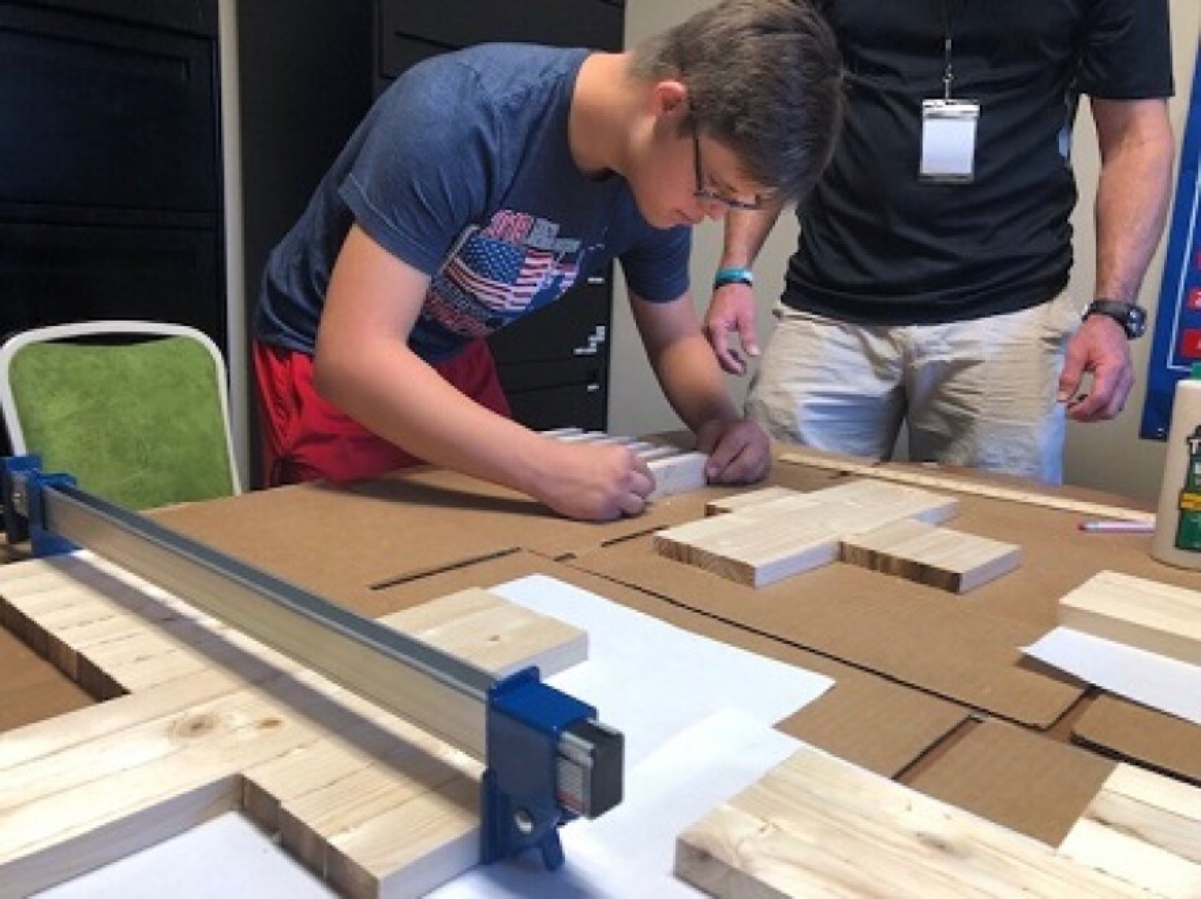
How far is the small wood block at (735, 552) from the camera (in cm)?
91.1
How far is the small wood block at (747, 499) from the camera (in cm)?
109.6
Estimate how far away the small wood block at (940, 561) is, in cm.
91.5
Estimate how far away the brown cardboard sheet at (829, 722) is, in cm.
63.2
